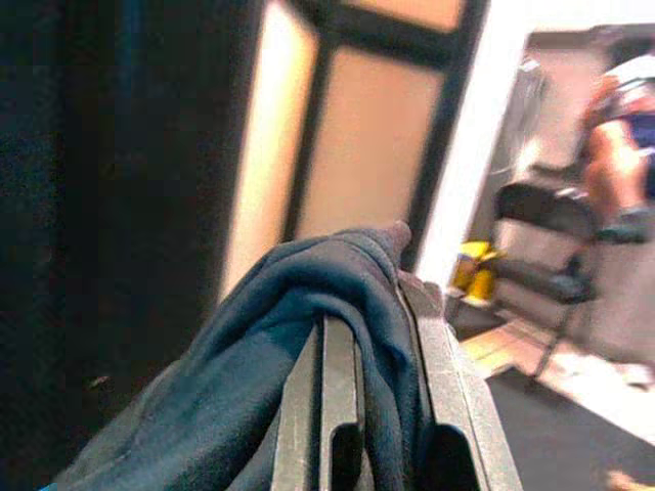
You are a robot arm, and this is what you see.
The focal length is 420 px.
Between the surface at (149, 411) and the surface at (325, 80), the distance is 33.6 in.
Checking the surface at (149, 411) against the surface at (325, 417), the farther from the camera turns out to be the surface at (149, 411).
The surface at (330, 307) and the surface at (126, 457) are 2.5 in apart.
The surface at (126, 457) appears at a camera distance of 4.0 in.
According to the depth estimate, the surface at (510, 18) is 38.6 in from the camera.
